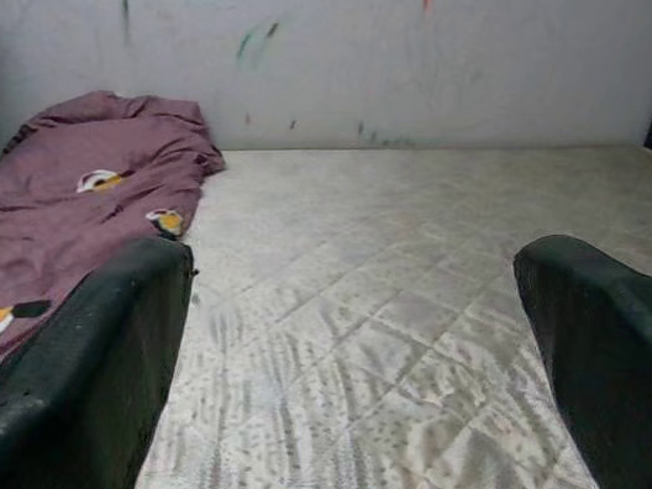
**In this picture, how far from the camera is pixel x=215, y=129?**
128.7 centimetres

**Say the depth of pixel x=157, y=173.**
103.1 centimetres

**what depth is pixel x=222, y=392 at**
59.8 centimetres

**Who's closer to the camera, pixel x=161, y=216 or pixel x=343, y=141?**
pixel x=161, y=216

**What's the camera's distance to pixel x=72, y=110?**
114.9 centimetres

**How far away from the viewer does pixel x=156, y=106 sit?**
118.8 centimetres

